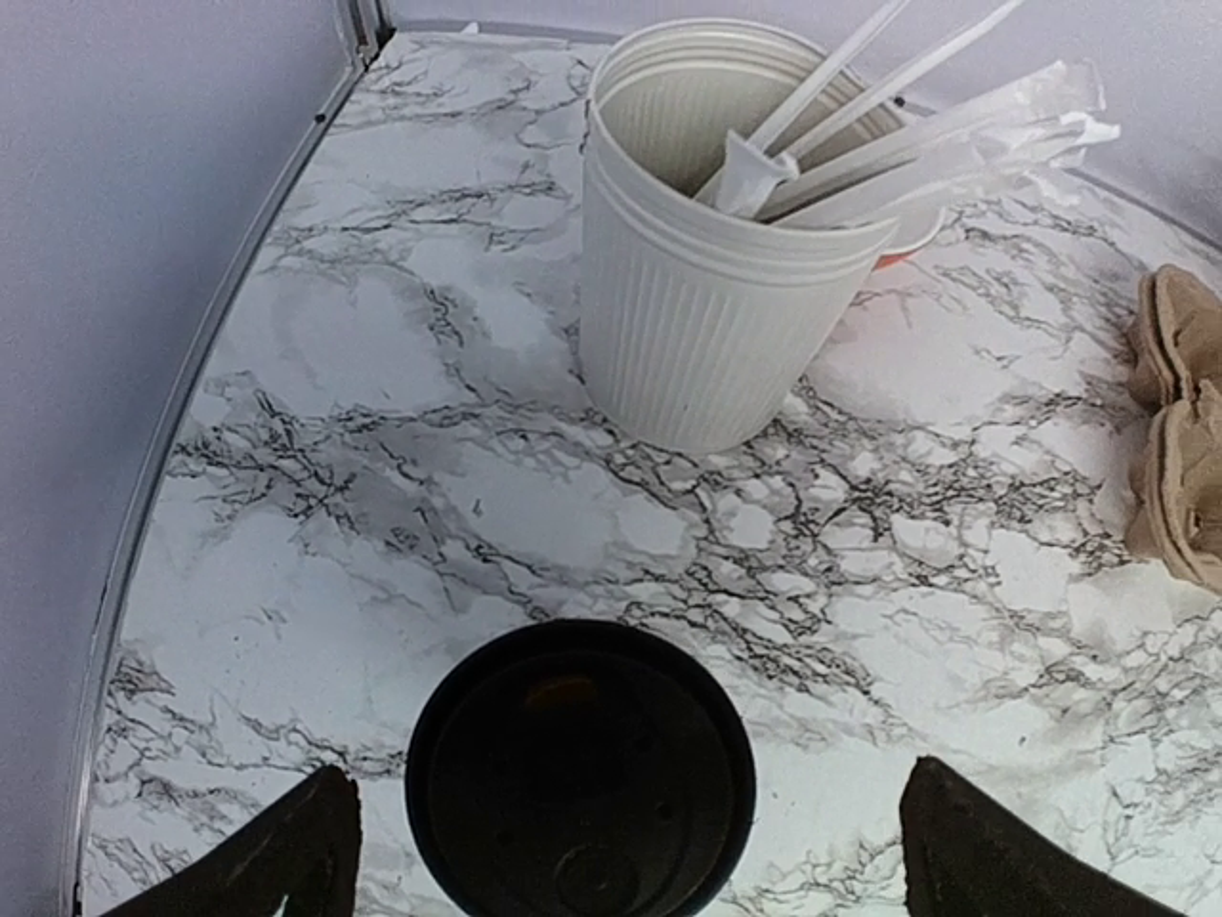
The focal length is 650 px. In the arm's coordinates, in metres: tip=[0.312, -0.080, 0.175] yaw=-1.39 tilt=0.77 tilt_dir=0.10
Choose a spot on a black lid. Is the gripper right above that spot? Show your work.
Black lid: at (577, 774)
Going straight down, the gripper lands at: (613, 771)
Gap right in the picture ≈ -0.008 m
Gap up in the picture ≈ -0.001 m
Picture right, in the arm's axes = (cos(yaw), sin(yaw)) = (cos(-1.39), sin(-1.39)) = (0.180, -0.984)
Picture up, in the arm's axes = (-sin(yaw), cos(yaw)) = (0.984, 0.180)
Move = gap right × picture right + gap up × picture up = -0.008 × (0.180, -0.984) + (-0.001) × (0.984, 0.180) = (-0.002, 0.008) m
Target = tip + move = (0.312, -0.080) + (-0.002, 0.008) = (0.310, -0.072) m
Distance to move = √((-0.002)² + 0.008²) = 0.008 m
Lined up (within 0.02 m)? 0.008 < 0.02, so yes
